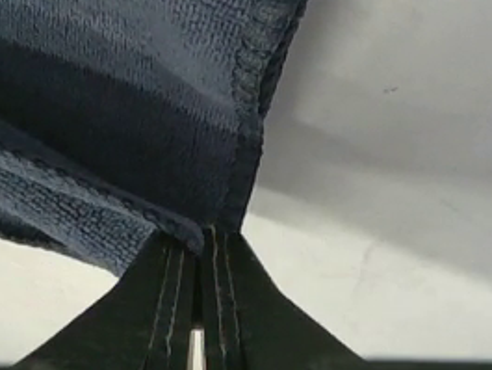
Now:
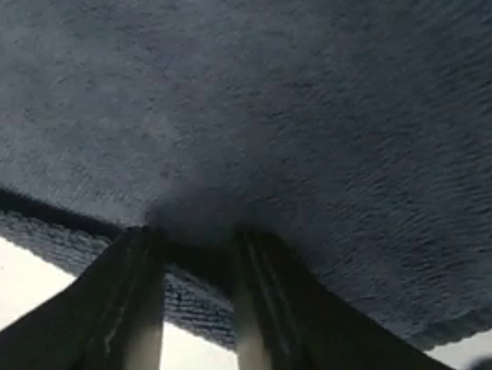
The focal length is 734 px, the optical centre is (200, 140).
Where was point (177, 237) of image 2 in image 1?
moved
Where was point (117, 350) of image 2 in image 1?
on the gripper
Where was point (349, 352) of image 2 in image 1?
on the gripper
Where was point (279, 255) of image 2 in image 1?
on the gripper
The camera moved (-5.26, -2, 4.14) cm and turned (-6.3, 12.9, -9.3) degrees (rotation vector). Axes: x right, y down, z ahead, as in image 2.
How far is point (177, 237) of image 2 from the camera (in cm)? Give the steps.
Same point in image 1: it moved, so can't triangulate
Estimated depth ≈ 14.5 cm
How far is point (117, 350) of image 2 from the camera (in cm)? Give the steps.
Same point in image 1: it moves with the camera, so can't triangulate
Estimated depth ≈ 8.3 cm
